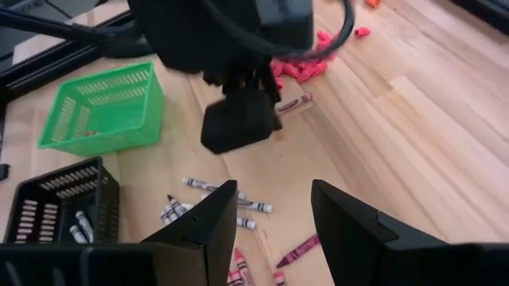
Query: Guess how far the green tray is from the lens. In centimetres, please.
Result: 40.3
Query: please estimate depth for the pink crayon at (278, 275)
In centimetres, please.
Result: 24.5
Query: Find the true width of the green tray. In centimetres, please.
Result: 15.6
